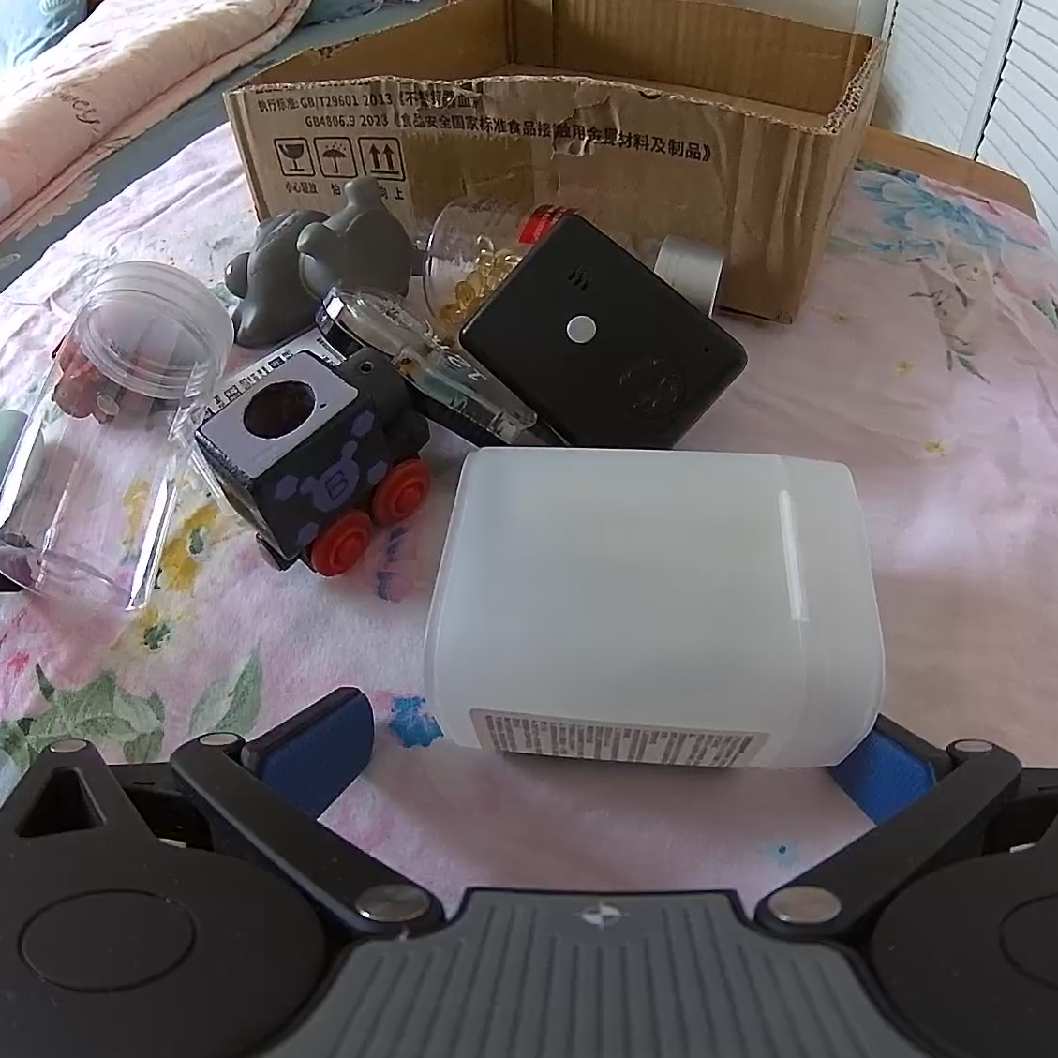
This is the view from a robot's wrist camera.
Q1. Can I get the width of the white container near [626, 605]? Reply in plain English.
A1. The white container near [626, 605] is roughly 8.2 cm across.

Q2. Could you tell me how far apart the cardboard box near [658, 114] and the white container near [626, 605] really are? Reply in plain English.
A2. Measured in 3D, the distance from the cardboard box near [658, 114] to the white container near [626, 605] is 15.4 cm.

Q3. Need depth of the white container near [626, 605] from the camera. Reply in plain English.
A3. The estimated depth of the white container near [626, 605] from the camera is 12.5 cm.

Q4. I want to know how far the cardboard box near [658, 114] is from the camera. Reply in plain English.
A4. Looking through the camera, the cardboard box near [658, 114] is about 18.5 cm away.

